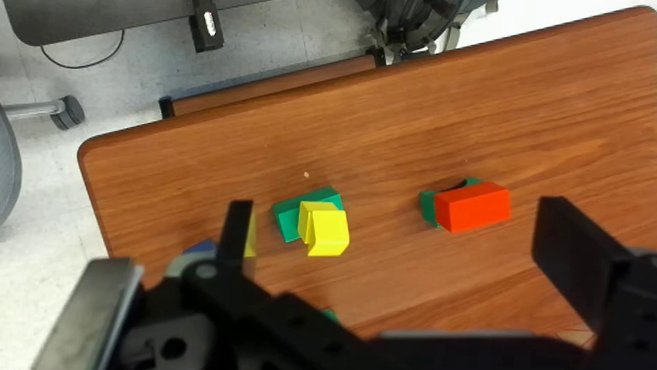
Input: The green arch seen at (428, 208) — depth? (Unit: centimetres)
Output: 54 centimetres.
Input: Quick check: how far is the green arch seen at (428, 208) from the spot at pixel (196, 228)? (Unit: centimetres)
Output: 23 centimetres.
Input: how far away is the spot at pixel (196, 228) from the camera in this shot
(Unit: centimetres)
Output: 49 centimetres.
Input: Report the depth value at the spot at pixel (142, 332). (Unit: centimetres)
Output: 11 centimetres.
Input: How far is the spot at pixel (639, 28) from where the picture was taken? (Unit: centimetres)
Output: 58 centimetres.
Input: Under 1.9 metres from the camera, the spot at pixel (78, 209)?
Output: Yep.
